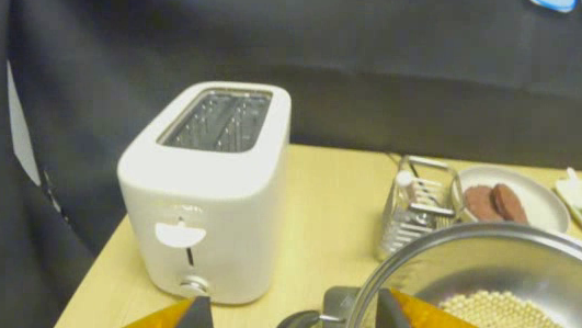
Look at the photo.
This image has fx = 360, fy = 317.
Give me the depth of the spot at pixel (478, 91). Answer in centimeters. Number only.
56.2
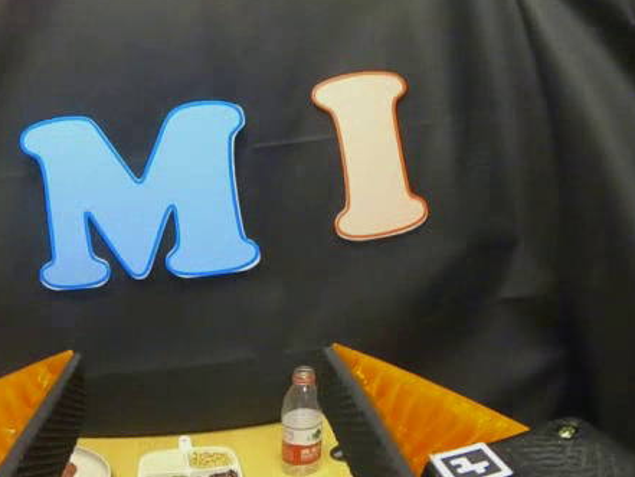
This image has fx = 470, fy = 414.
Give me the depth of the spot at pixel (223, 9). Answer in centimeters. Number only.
63.6
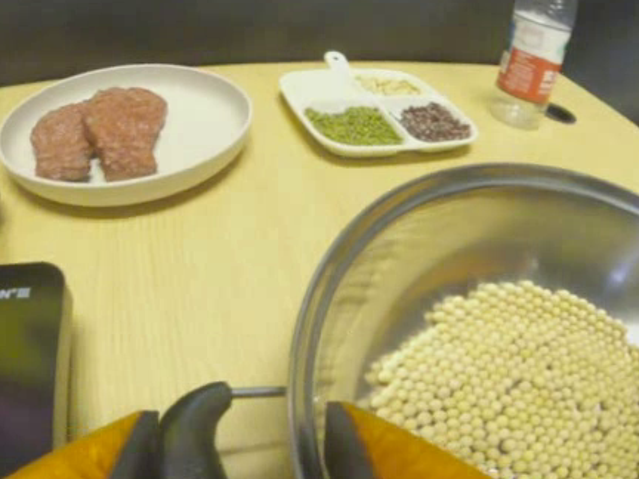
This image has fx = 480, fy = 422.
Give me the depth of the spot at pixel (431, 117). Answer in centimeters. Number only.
44.9
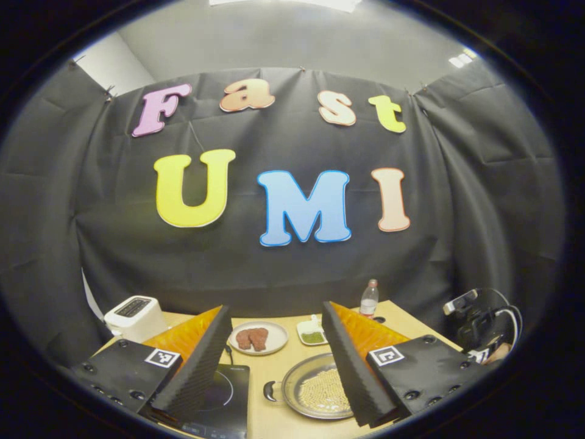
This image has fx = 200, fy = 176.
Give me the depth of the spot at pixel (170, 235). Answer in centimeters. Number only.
69.4
